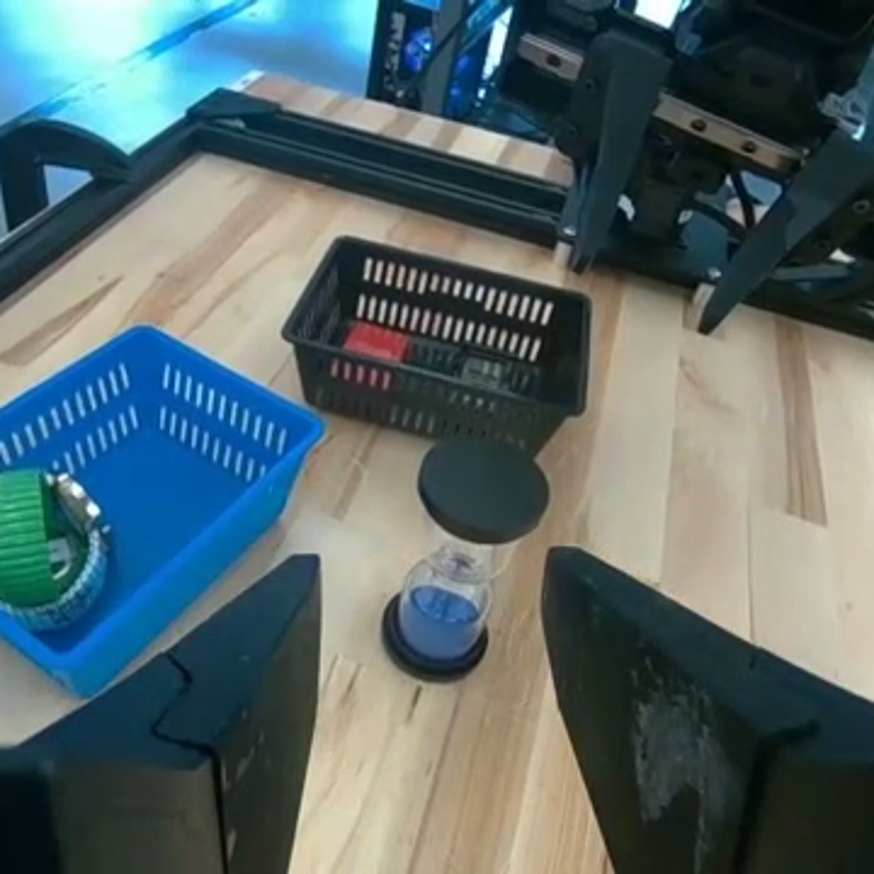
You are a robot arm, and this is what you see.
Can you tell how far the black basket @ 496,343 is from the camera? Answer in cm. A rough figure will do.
approx. 48 centimeters

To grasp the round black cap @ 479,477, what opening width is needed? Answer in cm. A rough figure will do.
approx. 5 centimeters

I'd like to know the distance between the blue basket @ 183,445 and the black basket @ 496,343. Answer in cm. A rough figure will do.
approx. 20 centimeters

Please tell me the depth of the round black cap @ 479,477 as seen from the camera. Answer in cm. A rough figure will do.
approx. 28 centimeters

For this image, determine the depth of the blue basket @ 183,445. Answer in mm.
approx. 398 millimeters

